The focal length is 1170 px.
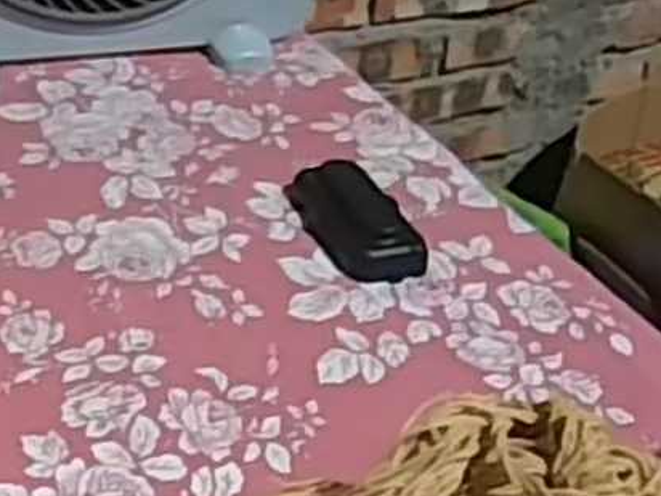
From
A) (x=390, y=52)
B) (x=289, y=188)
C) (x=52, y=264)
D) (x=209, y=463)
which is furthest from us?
(x=390, y=52)

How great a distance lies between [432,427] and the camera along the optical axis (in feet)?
1.383

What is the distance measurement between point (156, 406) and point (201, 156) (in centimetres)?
25.0

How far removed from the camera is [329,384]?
1.934ft

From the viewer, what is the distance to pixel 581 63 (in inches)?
58.92

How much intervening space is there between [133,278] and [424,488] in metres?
0.294

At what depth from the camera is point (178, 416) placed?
21.85 inches

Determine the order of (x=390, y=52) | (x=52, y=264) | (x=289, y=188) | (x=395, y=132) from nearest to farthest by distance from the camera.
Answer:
(x=52, y=264)
(x=289, y=188)
(x=395, y=132)
(x=390, y=52)

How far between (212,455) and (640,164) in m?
1.111

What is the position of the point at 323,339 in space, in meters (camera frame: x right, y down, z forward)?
(-0.004, 0.049, 0.619)

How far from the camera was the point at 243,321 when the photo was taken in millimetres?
625

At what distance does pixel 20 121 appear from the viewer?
77.9 centimetres

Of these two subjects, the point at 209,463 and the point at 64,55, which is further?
the point at 64,55

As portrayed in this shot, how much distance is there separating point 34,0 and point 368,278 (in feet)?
1.070

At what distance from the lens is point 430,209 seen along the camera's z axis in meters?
0.741

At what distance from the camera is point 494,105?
144.8 centimetres

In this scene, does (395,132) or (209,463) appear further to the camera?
(395,132)

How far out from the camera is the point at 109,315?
0.616 m

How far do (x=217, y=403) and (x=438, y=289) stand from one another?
16.4 cm

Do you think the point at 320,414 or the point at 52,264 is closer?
the point at 320,414

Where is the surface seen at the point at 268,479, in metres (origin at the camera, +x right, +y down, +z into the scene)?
(-0.028, 0.105, 0.527)

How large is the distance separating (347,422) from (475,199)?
23.7 centimetres

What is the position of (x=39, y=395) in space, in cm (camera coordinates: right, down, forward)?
(-14.1, 7.1, 55.7)
